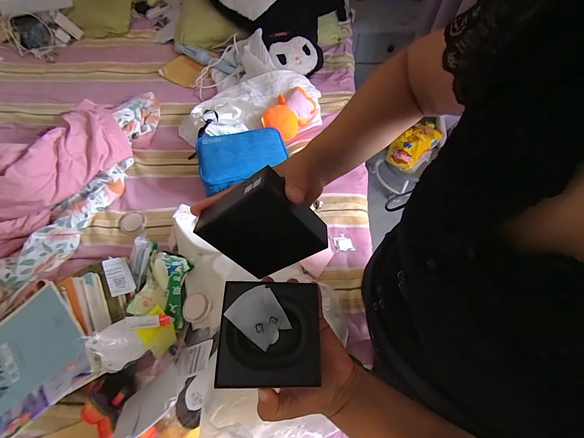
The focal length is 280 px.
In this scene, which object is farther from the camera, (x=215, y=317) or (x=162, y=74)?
(x=162, y=74)

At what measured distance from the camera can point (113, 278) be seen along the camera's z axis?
690 mm

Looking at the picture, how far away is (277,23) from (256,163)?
63.3 cm

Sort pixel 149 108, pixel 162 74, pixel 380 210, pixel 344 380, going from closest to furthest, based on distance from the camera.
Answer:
pixel 344 380
pixel 149 108
pixel 162 74
pixel 380 210

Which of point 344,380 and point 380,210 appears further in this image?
point 380,210

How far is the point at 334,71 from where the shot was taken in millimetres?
1163

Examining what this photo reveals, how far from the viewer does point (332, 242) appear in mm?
819

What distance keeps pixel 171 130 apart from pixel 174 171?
0.212 metres

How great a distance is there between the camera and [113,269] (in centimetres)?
70.4

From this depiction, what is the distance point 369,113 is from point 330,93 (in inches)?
32.03

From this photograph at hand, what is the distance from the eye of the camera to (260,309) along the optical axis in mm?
281

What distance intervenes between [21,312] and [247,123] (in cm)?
81.6

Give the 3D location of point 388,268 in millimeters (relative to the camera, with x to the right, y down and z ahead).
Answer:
(124, 63, 363)

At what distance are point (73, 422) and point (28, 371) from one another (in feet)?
0.635

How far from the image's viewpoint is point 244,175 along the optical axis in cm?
81.5

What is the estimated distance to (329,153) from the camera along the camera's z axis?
1.085 ft

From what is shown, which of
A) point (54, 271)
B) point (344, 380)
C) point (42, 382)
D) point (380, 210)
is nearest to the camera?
point (344, 380)

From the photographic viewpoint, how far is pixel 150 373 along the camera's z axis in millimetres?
683

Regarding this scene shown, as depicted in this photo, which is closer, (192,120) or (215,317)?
(215,317)

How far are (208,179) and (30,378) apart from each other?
0.561 m

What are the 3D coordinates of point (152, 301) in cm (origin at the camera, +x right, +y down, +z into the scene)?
(-34.6, 20.5, 70.1)

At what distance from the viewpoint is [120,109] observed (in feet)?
3.191

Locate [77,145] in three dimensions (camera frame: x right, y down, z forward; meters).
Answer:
(-0.649, -0.222, 0.858)
